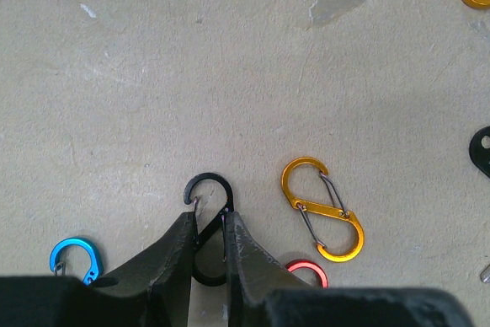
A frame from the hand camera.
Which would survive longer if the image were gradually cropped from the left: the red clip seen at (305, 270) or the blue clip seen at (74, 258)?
the red clip
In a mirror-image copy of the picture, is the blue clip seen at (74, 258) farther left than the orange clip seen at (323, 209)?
no
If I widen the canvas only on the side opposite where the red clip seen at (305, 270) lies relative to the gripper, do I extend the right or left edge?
left
